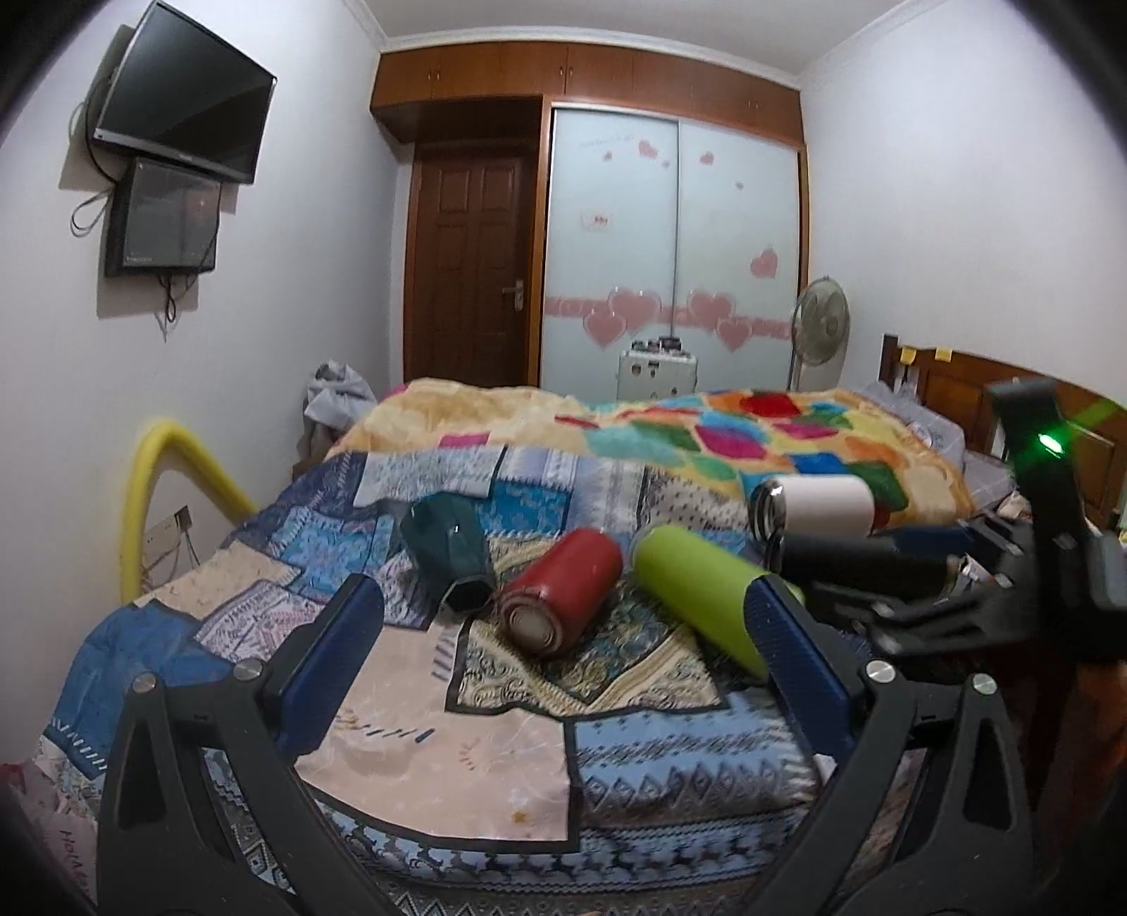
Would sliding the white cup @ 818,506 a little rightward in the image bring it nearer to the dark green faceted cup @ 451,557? no
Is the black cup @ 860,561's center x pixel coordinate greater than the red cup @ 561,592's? yes
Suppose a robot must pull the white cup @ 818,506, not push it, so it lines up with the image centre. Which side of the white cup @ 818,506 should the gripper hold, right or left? left
